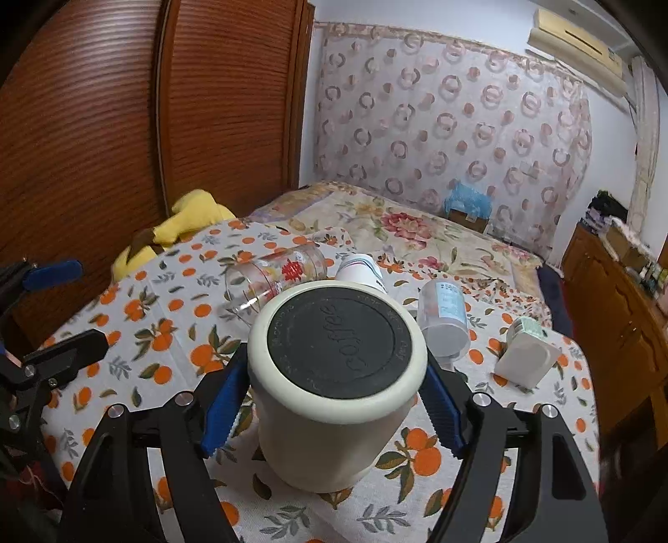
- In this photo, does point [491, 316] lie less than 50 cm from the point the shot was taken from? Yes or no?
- yes
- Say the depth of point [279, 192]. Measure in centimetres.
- Approximately 132 cm.
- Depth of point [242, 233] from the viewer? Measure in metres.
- The depth is 0.42 m.
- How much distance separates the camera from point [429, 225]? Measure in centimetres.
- The camera is 121 cm from point [429, 225].
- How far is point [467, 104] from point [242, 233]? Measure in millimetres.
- Roughly 1945 mm in a straight line.
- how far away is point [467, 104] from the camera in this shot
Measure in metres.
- It's 1.38 m away.
